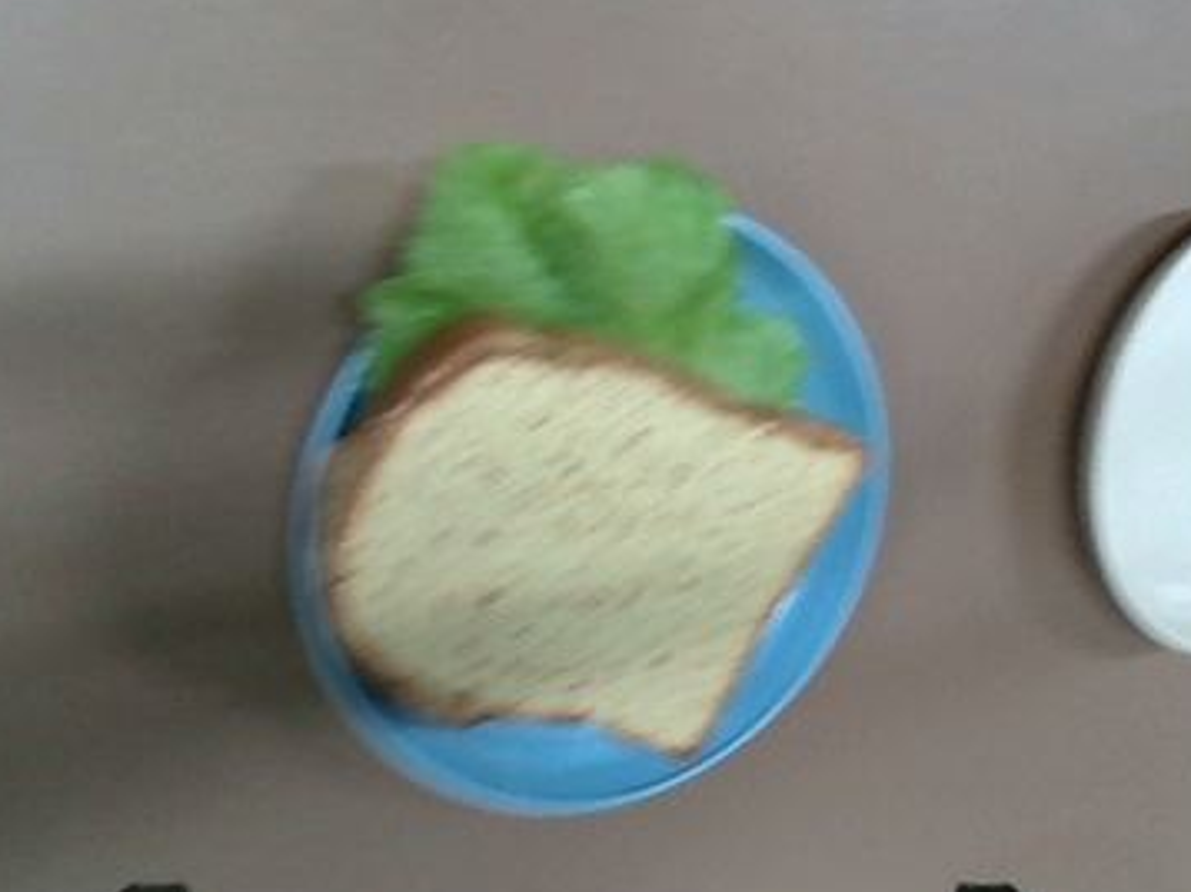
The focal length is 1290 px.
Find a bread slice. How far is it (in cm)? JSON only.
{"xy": [570, 534], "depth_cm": 36.4}
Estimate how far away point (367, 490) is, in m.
0.339
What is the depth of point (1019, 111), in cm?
47.8
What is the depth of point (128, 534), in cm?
36.0
